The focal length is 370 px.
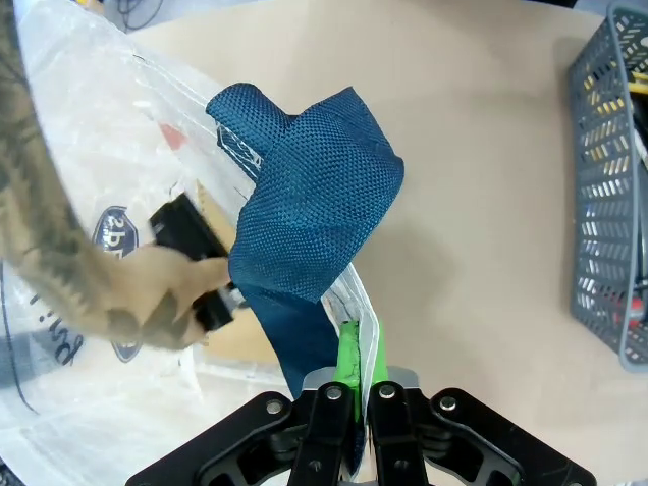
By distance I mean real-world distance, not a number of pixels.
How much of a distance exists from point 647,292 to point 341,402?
1.208 feet

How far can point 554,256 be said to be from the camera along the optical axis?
316mm

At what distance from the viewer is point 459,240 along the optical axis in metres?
0.34

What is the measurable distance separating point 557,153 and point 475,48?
0.14 meters

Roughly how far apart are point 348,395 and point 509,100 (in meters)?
0.34

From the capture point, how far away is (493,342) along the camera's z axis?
32.9 centimetres

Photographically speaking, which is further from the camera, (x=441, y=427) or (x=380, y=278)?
(x=380, y=278)

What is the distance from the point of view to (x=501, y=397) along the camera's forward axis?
326 millimetres

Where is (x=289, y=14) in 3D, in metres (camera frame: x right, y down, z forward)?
(-0.041, -0.269, 0.378)

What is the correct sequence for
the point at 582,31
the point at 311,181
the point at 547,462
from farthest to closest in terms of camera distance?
1. the point at 582,31
2. the point at 311,181
3. the point at 547,462

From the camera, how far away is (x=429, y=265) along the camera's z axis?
342mm

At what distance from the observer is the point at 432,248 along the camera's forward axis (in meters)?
0.34

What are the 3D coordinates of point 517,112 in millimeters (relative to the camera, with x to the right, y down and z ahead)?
(193, -132, 321)

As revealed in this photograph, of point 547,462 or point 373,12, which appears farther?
point 373,12

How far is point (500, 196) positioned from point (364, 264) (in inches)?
5.89

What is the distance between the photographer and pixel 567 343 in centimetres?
31.1

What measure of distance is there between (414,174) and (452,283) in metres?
0.11

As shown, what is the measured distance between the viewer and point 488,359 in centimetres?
33.0

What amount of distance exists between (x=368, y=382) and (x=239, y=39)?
0.42 meters

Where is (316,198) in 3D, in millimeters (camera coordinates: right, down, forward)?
(-2, -14, 114)

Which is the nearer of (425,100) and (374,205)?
(374,205)

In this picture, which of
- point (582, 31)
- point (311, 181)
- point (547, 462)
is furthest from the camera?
point (582, 31)

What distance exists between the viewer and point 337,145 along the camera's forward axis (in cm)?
11.0
